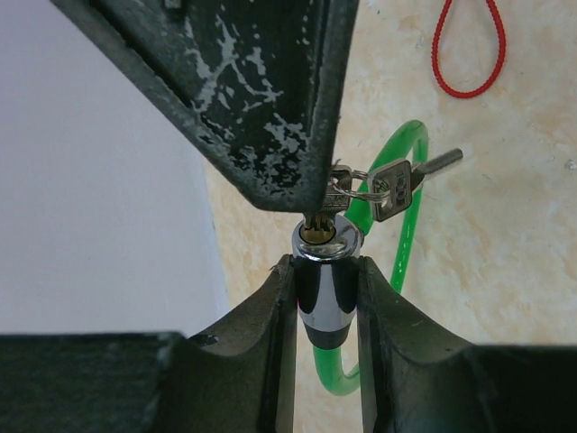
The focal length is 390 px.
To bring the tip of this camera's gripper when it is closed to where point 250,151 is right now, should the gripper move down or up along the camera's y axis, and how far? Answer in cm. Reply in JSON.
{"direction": "up", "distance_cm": 3.0}

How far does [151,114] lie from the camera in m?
0.676

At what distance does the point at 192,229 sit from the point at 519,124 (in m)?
0.543

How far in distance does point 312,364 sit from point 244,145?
519 mm

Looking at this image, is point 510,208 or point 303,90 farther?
point 510,208

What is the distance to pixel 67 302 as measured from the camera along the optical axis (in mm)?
574

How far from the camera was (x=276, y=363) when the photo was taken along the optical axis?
0.256 ft

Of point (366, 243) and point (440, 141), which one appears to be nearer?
point (440, 141)

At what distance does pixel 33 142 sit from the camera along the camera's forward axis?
57.1 centimetres

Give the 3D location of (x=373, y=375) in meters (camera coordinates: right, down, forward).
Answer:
(0.020, 0.036, 0.087)

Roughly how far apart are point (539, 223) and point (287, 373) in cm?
28.5

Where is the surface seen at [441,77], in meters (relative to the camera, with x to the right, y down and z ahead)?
(0.138, -0.126, 0.338)

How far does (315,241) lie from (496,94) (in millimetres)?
273

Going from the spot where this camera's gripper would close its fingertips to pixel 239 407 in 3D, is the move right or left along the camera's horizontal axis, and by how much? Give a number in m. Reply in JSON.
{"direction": "left", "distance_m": 0.023}

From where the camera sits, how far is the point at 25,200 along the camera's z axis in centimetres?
55.8

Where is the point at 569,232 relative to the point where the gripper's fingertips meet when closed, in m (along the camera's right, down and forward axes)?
(0.201, -0.007, 0.129)

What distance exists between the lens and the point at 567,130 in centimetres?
27.0

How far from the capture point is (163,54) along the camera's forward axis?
0.186ft

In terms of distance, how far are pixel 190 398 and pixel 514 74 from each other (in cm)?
34.2

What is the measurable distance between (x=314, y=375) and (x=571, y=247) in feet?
1.215

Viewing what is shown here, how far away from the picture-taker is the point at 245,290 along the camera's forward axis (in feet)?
2.088

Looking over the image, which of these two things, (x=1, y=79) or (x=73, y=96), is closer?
(x=1, y=79)

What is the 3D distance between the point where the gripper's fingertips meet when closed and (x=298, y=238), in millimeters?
33

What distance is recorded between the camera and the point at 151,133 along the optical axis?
67.3 cm

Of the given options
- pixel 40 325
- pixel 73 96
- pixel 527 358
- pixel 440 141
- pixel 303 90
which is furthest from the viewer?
pixel 73 96

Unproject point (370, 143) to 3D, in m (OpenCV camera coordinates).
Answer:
(0.089, -0.078, 0.411)

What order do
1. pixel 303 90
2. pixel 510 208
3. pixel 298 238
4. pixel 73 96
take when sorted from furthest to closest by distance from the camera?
pixel 73 96 → pixel 510 208 → pixel 298 238 → pixel 303 90
